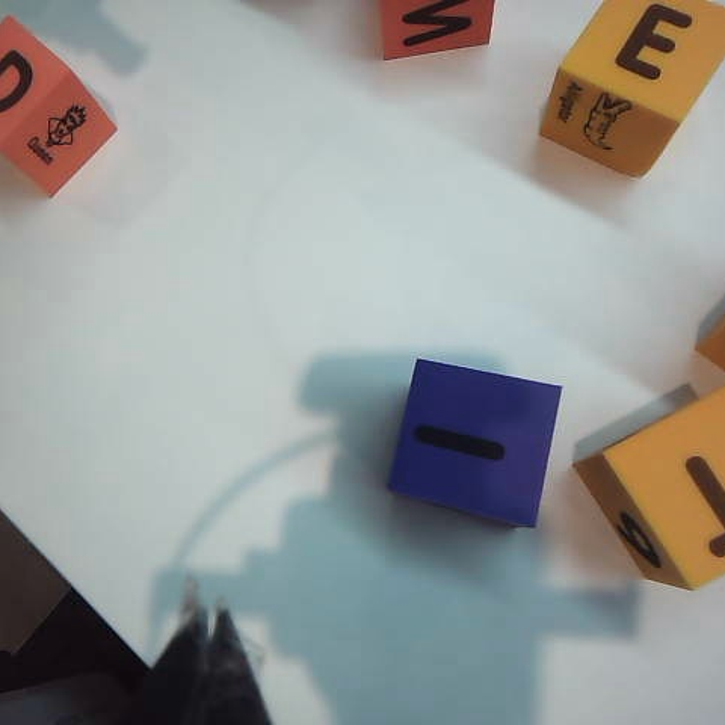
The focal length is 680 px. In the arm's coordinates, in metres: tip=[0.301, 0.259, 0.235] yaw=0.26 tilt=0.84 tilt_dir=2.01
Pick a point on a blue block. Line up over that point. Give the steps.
Blue block: at (478, 429)
Spot straight below the gripper: (349, 580)
Gap right in the image ≈ 0.051 m
Gap up in the image ≈ 0.055 m
Image right, in the arm's axes = (cos(yaw), sin(yaw)) = (cos(0.26), sin(0.26)) = (0.966, 0.257)
Image up, in the arm's axes = (-sin(yaw), cos(yaw)) = (-0.257, 0.966)
Move = gap right × image right + gap up × image up = 0.051 × (0.966, 0.257) + 0.055 × (-0.257, 0.966) = (0.035, 0.066) m
Goal = tip + move = (0.301, 0.259) + (0.035, 0.066) = (0.336, 0.325) m
Distance to move = √(0.035² + 0.066²) = 0.075 m
Lined up to begin with (within 0.02 m)? 0.075 ≥ 0.02, so no
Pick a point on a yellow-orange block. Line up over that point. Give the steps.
Yellow-orange block: at (645, 56)
Spot straight below the gripper: (349, 580)
Gap right in the image ≈ 0.119 m
Gap up in the image ≈ 0.196 m
Image right, in the arm's axes = (cos(yaw), sin(yaw)) = (cos(0.26), sin(0.26)) = (0.966, 0.257)
Image up, in the arm's axes = (-sin(yaw), cos(yaw)) = (-0.257, 0.966)
Move = gap right × image right + gap up × image up = 0.119 × (0.966, 0.257) + 0.196 × (-0.257, 0.966) = (0.065, 0.220) m
Goal = tip + move = (0.301, 0.259) + (0.065, 0.220) = (0.366, 0.479) m
Distance to move = √(0.065² + 0.220²) = 0.229 m
Lined up to begin with (within 0.02 m)? 0.229 ≥ 0.02, so no
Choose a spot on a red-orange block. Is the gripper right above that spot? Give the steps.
Red-orange block: at (17, 94)
Spot straight below the gripper: (349, 580)
Gap right in the image ≈ -0.146 m
Gap up in the image ≈ 0.213 m
Image right, in the arm's axes = (cos(yaw), sin(yaw)) = (cos(0.26), sin(0.26)) = (0.966, 0.257)
Image up, in the arm's axes = (-sin(yaw), cos(yaw)) = (-0.257, 0.966)
Move = gap right × image right + gap up × image up = -0.146 × (0.966, 0.257) + 0.213 × (-0.257, 0.966) = (-0.196, 0.168) m
Goal = tip + move = (0.301, 0.259) + (-0.196, 0.168) = (0.105, 0.427) m
Distance to move = √((-0.196)² + 0.168²) = 0.258 m
Lined up (within 0.02 m)? 0.258 ≥ 0.02, so no
